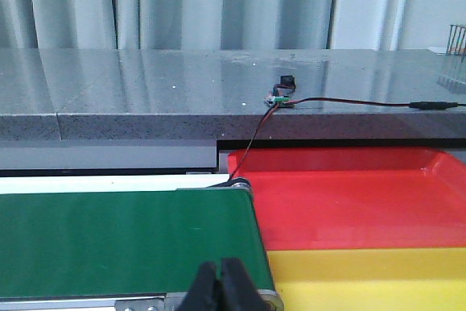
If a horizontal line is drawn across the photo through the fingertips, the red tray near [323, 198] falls above it.
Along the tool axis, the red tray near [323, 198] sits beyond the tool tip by 15.6in.
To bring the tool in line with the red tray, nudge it right.
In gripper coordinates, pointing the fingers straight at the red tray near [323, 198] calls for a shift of 5.5in to the right and 5.3in down.
